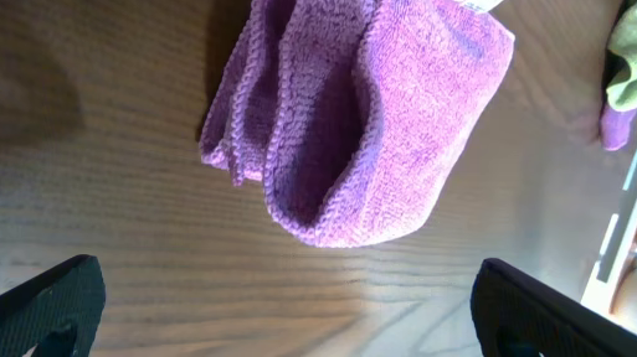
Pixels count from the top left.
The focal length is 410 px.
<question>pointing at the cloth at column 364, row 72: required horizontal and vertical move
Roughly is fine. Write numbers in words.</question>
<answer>Right three centimetres and up three centimetres.</answer>
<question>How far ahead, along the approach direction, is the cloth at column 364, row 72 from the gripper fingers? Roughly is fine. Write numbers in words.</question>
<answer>Five centimetres.</answer>
